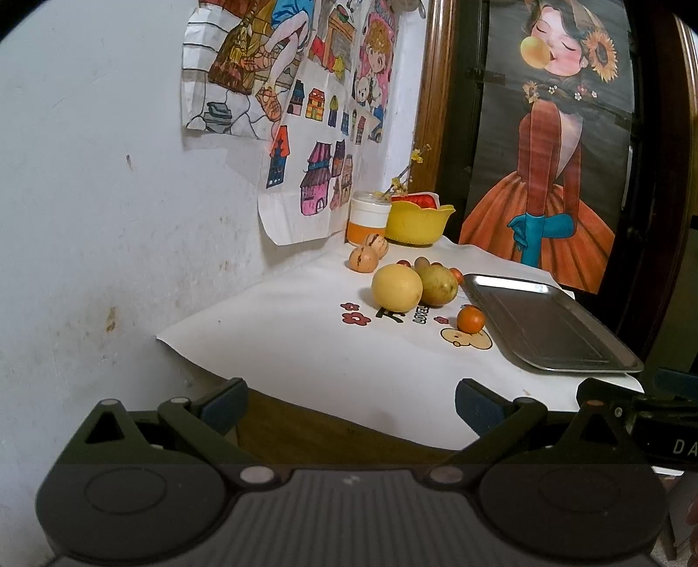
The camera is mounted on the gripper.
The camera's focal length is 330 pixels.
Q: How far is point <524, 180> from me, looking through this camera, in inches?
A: 36.5 inches
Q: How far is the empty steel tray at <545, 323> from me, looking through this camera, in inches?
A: 16.0 inches
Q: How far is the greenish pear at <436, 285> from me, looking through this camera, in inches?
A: 15.0 inches
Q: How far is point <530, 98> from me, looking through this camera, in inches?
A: 32.0 inches
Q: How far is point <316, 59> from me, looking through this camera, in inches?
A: 14.1 inches
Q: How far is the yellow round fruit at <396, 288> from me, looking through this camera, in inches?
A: 13.9 inches
